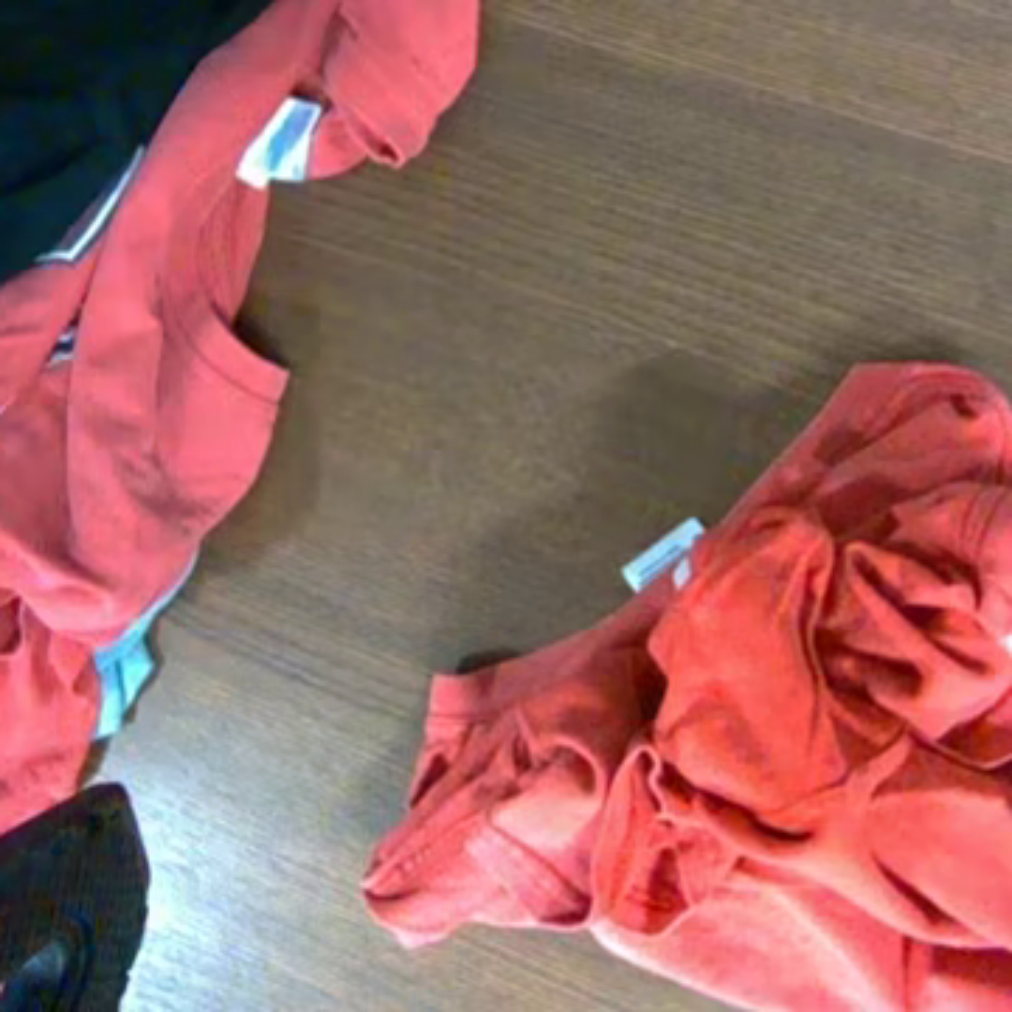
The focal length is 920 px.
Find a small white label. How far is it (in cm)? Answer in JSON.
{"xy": [274, 158], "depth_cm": 35.5}
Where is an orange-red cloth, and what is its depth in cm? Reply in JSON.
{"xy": [723, 788], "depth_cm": 25.1}
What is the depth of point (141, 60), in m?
0.316
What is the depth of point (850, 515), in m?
0.285
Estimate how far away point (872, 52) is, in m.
0.334
